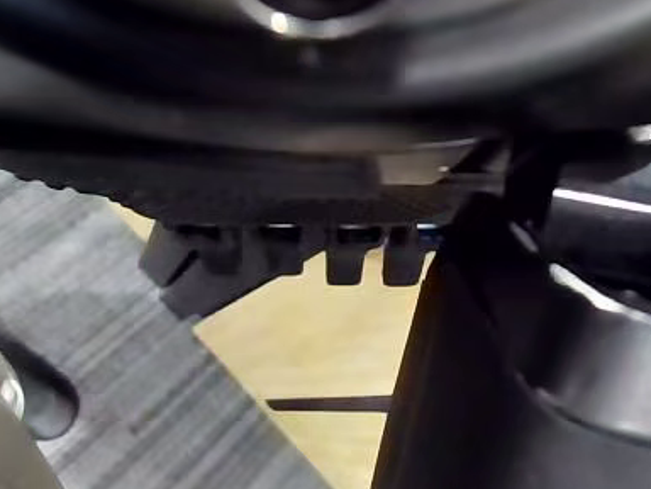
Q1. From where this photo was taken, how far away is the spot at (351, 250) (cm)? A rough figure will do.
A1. Close to 10 centimetres.

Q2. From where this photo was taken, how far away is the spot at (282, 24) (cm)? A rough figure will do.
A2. Close to 5 centimetres.

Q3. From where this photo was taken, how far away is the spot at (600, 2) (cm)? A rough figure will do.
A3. Close to 5 centimetres.

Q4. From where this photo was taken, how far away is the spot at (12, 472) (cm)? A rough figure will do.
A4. Close to 19 centimetres.

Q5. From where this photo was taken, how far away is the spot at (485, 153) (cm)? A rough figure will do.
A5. Close to 6 centimetres.

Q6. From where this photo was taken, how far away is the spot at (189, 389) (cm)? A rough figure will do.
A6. Close to 61 centimetres.

